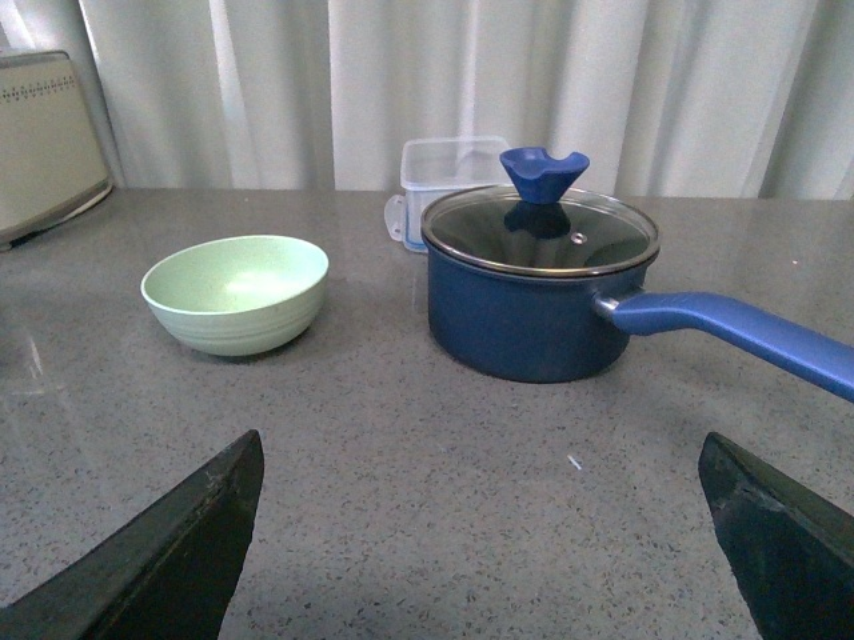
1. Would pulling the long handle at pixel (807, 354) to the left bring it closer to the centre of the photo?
Yes
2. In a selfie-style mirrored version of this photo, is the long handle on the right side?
No
